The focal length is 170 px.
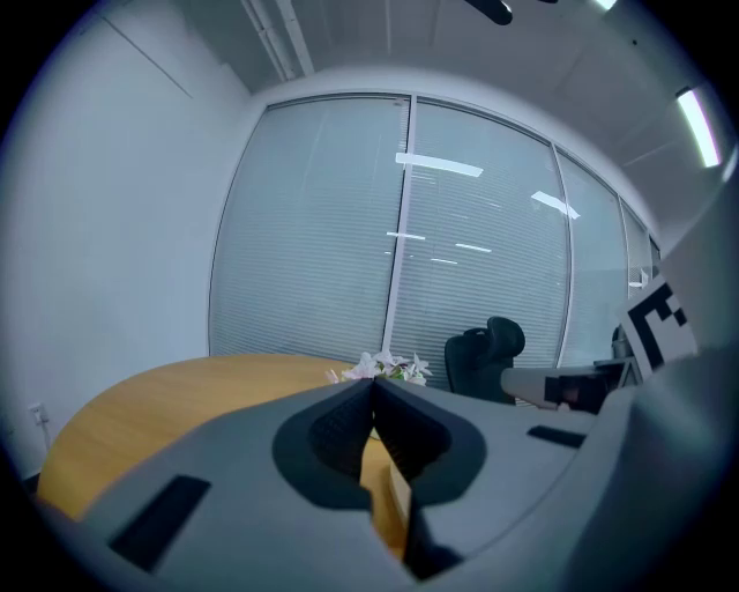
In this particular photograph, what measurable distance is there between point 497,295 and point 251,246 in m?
1.262

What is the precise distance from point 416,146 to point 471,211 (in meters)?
0.452

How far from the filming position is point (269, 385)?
1.486ft

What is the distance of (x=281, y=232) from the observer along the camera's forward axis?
2.553ft

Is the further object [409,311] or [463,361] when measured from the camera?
[409,311]

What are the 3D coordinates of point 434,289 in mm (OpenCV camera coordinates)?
(285, -32, 751)

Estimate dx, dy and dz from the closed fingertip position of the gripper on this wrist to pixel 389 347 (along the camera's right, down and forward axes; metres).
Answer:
(0.075, 0.174, 0.648)

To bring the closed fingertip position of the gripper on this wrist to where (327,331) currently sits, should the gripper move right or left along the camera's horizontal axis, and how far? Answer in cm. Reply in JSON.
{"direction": "left", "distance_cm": 20.8}

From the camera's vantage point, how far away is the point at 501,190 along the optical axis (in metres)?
0.720

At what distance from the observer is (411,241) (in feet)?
2.464

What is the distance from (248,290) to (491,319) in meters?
1.076

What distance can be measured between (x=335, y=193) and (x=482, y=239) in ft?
2.433

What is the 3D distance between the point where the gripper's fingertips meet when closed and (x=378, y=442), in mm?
335

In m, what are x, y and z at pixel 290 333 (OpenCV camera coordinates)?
(-0.388, 0.178, 0.786)

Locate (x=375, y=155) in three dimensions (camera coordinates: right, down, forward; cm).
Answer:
(2.4, -72.2, 74.7)

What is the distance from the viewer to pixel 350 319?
77.3cm

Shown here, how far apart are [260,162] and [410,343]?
1.303 meters

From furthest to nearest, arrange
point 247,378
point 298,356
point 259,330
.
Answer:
point 259,330, point 298,356, point 247,378

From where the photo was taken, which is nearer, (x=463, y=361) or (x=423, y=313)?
(x=463, y=361)

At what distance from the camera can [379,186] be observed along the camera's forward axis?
2.467ft

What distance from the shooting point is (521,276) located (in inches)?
28.71

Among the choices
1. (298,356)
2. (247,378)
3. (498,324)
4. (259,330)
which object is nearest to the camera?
(247,378)

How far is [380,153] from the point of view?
0.746 m

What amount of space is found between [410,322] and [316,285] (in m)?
0.454

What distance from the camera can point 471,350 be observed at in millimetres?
559

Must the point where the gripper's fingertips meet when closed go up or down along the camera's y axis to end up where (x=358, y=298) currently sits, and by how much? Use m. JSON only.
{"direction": "up", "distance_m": 0.044}

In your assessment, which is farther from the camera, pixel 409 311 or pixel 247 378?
pixel 409 311
